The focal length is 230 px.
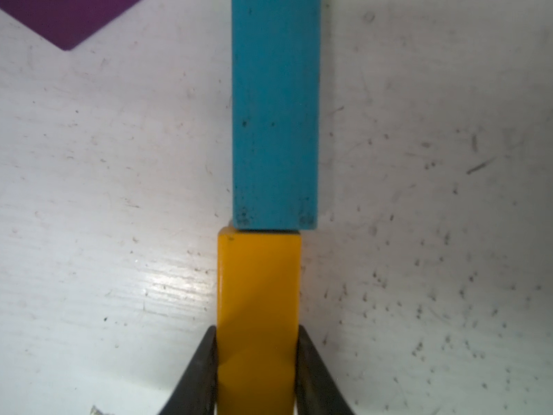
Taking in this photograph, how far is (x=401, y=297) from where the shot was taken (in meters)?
0.099

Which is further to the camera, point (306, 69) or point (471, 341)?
point (471, 341)

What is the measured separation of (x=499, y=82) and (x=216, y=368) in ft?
0.467

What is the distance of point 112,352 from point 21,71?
12.0 centimetres

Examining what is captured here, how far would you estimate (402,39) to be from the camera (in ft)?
0.300

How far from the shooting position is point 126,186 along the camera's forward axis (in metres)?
0.093

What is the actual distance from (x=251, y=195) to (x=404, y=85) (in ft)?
0.231

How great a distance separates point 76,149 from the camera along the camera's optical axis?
0.091m

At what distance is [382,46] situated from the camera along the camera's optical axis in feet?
0.300

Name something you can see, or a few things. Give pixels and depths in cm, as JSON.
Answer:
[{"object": "yellow bar", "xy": [258, 280], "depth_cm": 8.1}]

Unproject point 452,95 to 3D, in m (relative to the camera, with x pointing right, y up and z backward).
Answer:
(0.066, 0.039, -0.093)

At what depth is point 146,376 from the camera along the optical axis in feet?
0.324

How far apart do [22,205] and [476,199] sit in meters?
0.188

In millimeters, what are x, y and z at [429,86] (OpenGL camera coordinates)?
(57, 43, -93)

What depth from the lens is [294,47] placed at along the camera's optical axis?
3.06 inches

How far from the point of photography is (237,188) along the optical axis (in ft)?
0.263

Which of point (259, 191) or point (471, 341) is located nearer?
point (259, 191)
